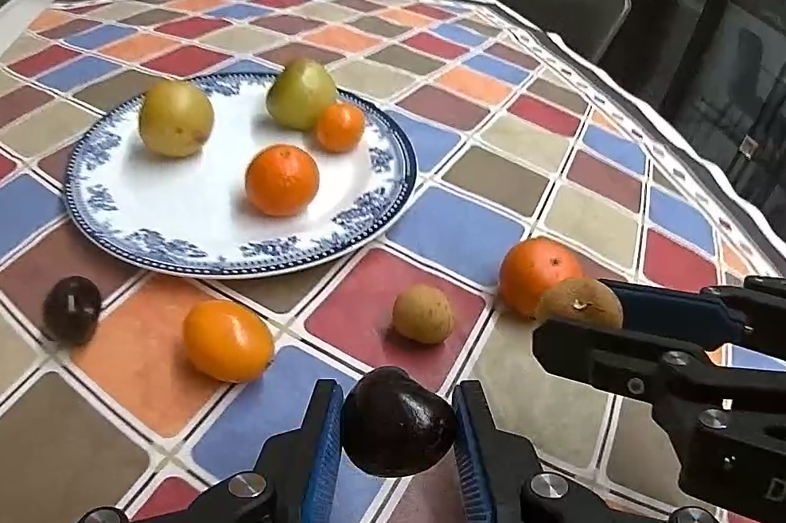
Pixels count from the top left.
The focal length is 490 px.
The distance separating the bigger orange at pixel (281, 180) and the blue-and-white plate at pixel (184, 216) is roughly 58 mm.
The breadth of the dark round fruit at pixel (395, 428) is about 27 mm.
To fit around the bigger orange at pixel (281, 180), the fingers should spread 39 mm.
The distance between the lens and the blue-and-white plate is 243 mm.
